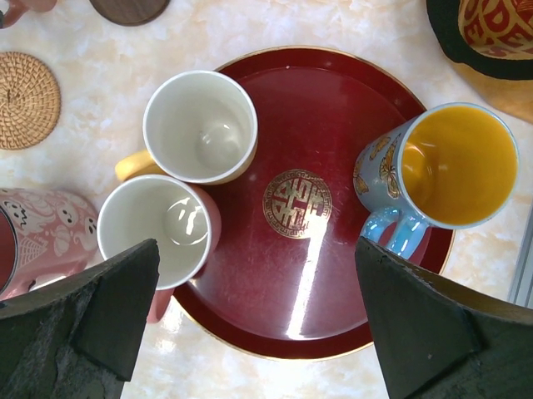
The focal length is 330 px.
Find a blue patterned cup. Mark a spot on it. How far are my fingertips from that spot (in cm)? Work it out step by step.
Where the fingertips would meet: at (258, 246), depth ≈ 14.9 cm
Blue patterned cup: at (443, 170), depth ≈ 29.9 cm
Forward = object depth - fingertip depth = 29.9 - 14.9 = 15.0 cm
Right of the fingertips ≈ 16.7 cm
Down from the fingertips ≈ -4.9 cm
Total distance = √(forward² + right² + down²) = √(15.0² + 16.7² + (-4.9)²) = 23.0 cm
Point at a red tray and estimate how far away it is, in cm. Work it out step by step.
Position in the image: (276, 293)
Opposite edges: (261, 354), (330, 51)
Size in the image = √((330 - 261)² + (354 - 51)²) = 311 px
Physical size ≈ 30.0 cm
Depth = focal length × physical size / size in the image = 330 × 30.0 / 311 = 31.8 cm
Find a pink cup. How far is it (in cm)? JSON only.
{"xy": [165, 209], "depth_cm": 30.9}
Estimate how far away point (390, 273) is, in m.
0.11
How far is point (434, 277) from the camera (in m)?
0.10
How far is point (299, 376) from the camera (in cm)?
33.7
